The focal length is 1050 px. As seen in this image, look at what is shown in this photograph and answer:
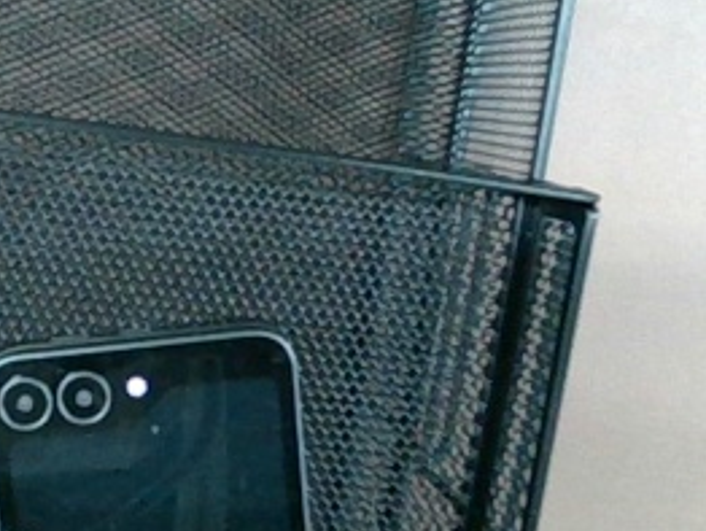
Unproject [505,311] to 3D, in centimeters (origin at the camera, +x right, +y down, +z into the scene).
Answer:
(3.5, 1.1, 25.9)

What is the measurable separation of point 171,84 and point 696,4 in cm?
19.0

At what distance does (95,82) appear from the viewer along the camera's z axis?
13.62 inches

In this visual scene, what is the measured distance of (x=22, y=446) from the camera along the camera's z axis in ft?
0.737

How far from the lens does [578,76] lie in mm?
388

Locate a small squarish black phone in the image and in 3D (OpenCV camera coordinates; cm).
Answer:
(152, 513), at (-4.5, 5.6, 23.3)

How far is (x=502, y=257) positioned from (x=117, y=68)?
15.7cm

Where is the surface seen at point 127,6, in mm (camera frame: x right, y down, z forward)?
(-76, -88, 344)

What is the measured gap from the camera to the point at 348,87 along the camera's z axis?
1.205 ft

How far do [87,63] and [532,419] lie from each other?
0.624 ft

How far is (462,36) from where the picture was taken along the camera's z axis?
313 mm

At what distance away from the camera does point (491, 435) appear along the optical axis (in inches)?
10.33

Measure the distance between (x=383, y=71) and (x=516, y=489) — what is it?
0.549ft

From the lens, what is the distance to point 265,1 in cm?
35.5

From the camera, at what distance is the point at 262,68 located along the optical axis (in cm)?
35.9
